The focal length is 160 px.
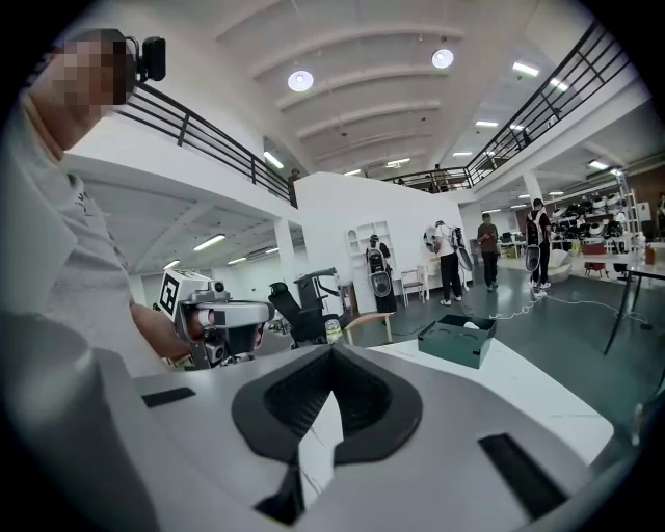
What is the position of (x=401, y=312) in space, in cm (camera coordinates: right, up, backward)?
(126.6, -80.9, -272.0)

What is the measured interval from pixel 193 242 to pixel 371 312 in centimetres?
473.6

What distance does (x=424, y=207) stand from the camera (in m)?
3.173

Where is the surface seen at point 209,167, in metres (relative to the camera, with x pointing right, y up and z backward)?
(-1.528, 1.247, -1.454)

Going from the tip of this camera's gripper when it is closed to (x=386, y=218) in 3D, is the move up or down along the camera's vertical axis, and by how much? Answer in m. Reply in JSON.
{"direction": "up", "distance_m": 1.172}

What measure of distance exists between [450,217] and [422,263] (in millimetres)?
1303

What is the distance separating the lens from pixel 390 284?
2666 mm

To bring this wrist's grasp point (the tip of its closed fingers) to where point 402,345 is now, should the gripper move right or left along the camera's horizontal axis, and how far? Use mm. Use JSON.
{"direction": "right", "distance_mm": 310}

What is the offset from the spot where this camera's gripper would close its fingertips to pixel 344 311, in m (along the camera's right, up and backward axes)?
(0.227, -0.765, -2.840)

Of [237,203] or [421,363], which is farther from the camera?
[237,203]

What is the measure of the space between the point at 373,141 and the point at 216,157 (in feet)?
20.038

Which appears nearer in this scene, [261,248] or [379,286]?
[379,286]

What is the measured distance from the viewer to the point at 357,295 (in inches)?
125.50

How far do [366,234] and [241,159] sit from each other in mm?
2934

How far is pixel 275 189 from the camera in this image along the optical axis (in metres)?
3.763

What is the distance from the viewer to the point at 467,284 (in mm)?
3112

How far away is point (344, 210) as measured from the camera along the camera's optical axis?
3.569 m

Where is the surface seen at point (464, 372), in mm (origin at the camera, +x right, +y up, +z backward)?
(407, -321, -346)

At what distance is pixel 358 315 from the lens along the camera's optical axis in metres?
3.060

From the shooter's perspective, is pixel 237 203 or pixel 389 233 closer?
pixel 237 203

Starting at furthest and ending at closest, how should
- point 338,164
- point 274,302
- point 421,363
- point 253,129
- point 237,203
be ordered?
1. point 338,164
2. point 253,129
3. point 237,203
4. point 274,302
5. point 421,363

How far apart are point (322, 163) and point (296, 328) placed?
7.312 meters

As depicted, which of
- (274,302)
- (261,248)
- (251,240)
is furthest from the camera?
(261,248)

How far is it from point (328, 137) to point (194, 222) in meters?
5.457

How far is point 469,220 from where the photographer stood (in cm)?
497.3

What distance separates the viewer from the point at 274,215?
283.8cm

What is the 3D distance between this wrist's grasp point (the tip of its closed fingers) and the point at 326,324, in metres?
0.544
